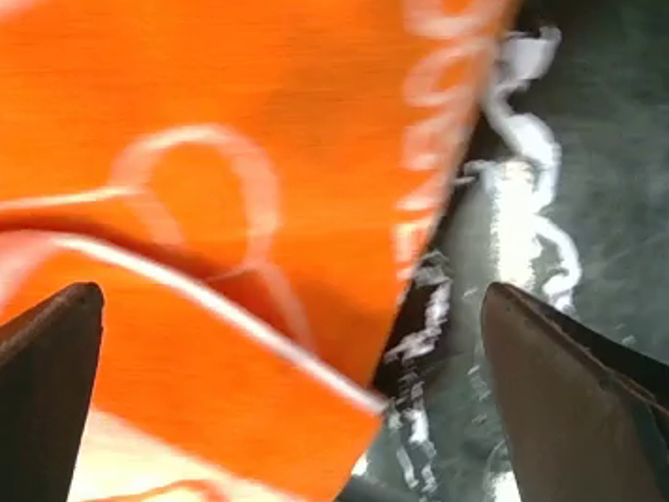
In the real scene, point [600, 155] and point [602, 66] are separated by 2.9 cm, point to point.
Looking at point [600, 155] and point [472, 343], the camera sits closer to point [600, 155].
Checking point [431, 241] against point [666, 482], the farther from the camera turns out to be point [431, 241].
From where the picture was taken, point [607, 51] is about 22.9 cm away.
